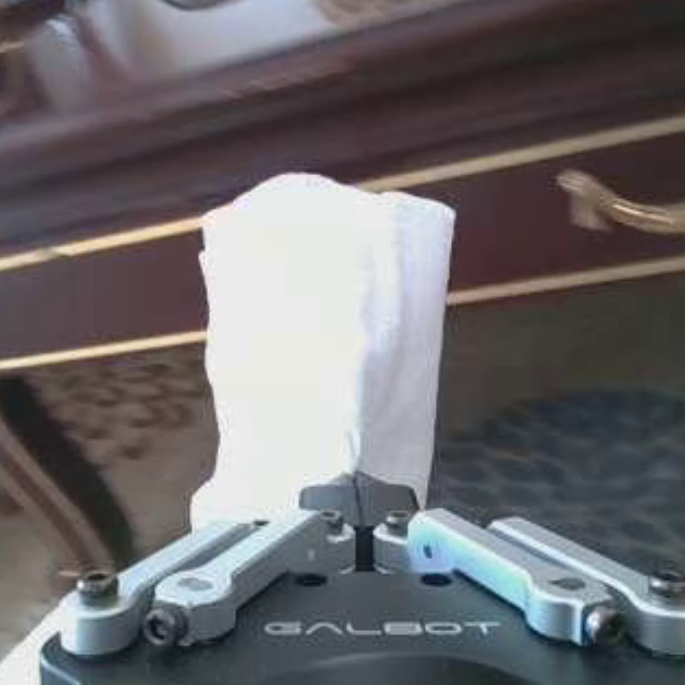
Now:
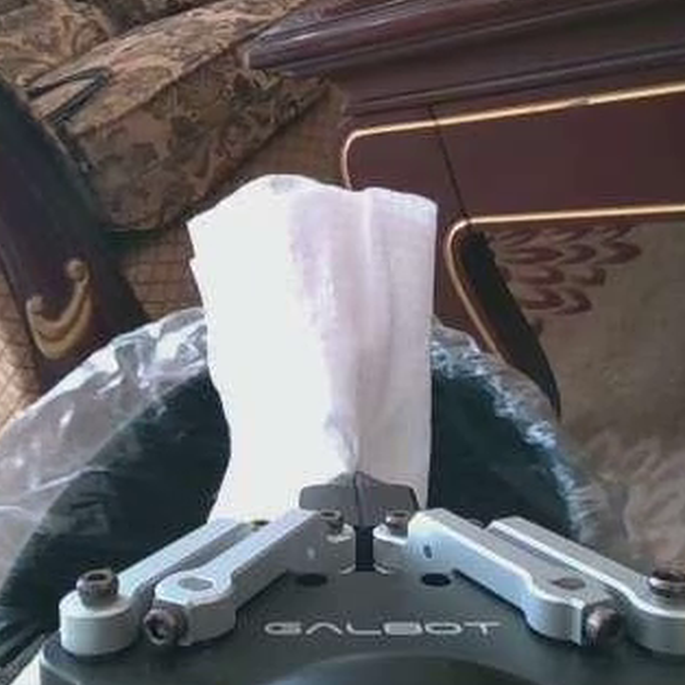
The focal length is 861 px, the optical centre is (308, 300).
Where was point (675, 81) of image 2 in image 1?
[124, 235]
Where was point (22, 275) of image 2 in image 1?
out of view
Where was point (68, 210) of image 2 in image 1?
out of view
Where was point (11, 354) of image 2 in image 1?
out of view
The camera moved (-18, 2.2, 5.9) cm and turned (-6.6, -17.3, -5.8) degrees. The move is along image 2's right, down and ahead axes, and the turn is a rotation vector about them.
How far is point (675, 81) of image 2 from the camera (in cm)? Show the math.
Match in image 1: (124, 235)
Lens distortion: small
With the camera's turn undone = (124, 235) rotated by (6.6, 17.3, 5.8) degrees = (399, 130)
Disparity in x = 399 − 675 = -276 px
Pixels from centre = 399 − 308 = 91 px
Depth = (focal length × move right − pixels from centre × move ahead) ÷ disparity = (861 × (-18) − 91 × 5.9) ÷ (-276) = (-15498 − 536.9) ÷ (-276) = -16034.9 ÷ (-276) = 58.1 cm
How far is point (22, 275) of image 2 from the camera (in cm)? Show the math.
Match in image 1: out of view, so can't triangulate
Depth by eye ≈ 100.3 cm
